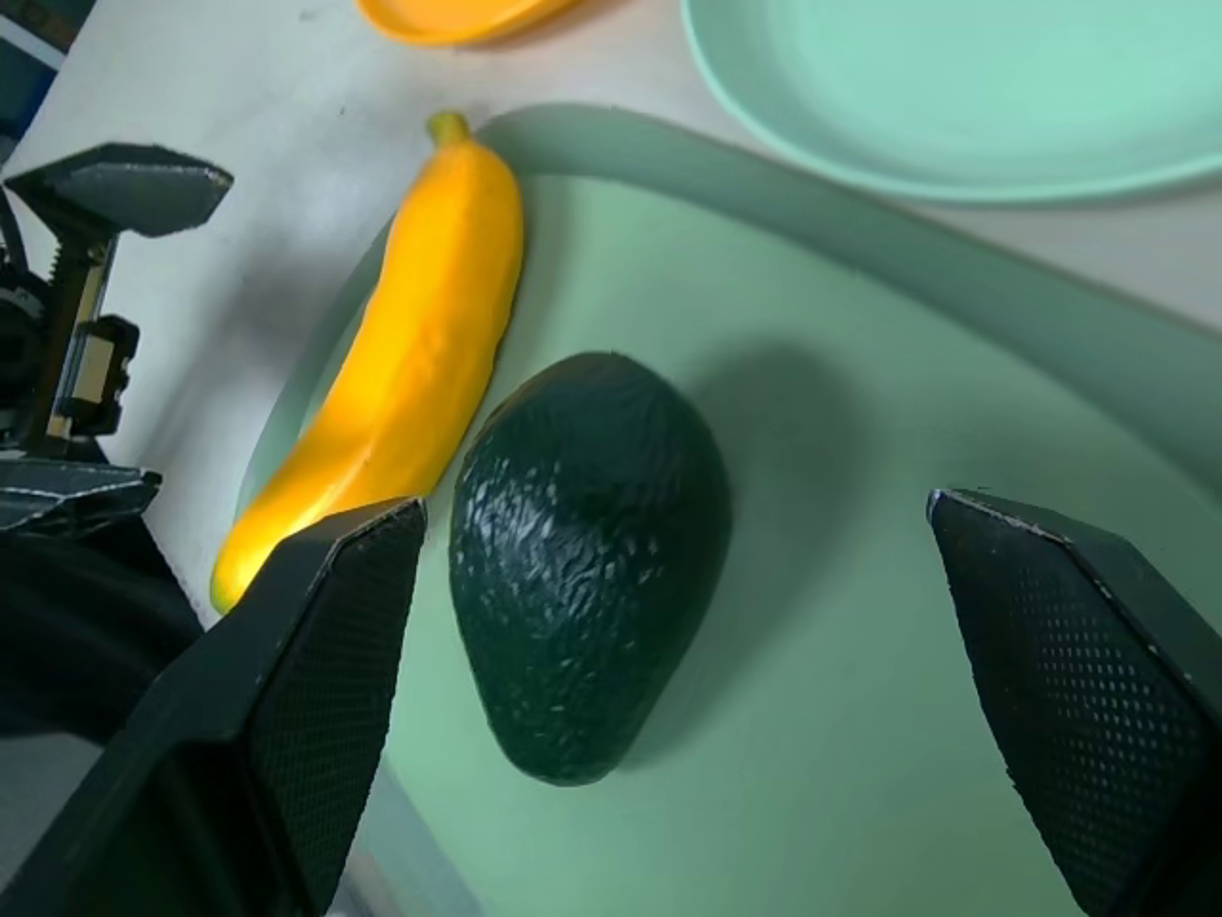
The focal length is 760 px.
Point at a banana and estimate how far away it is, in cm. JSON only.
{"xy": [384, 438], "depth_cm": 20.0}
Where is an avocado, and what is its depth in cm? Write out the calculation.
Pixel: (592, 495)
Edges: (486, 716), (667, 384)
Apparent size = sqrt((667 - 486)**2 + (716 - 384)**2) = 378 px
True size ~ 7.5 cm
Distance from the camera = focal length * true size / apparent size = 760 * 7.5 / 378 = 15.1 cm
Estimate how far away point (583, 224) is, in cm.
21.6
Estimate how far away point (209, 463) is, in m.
0.304
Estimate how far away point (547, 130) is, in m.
0.232
